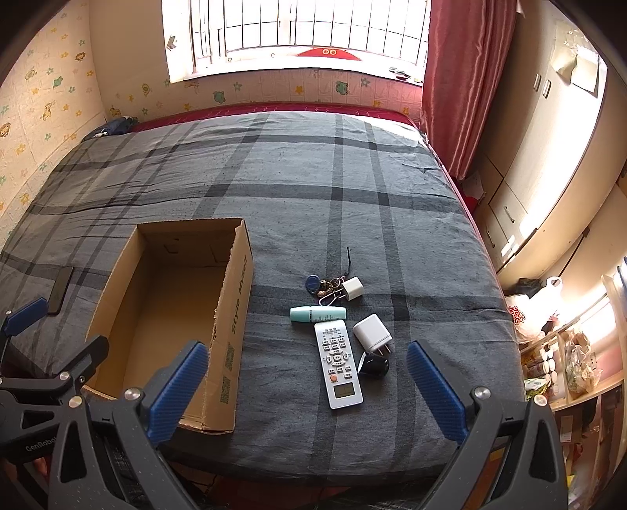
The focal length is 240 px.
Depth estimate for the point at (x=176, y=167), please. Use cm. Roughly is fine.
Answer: about 67 cm
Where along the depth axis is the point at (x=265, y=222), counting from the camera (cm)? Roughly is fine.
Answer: about 51 cm
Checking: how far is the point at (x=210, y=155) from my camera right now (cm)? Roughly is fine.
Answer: about 69 cm
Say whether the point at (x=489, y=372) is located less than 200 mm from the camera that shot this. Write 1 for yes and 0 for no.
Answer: 0
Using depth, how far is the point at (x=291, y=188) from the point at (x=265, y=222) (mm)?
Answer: about 136 mm
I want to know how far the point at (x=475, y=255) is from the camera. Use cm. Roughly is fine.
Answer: about 45 cm
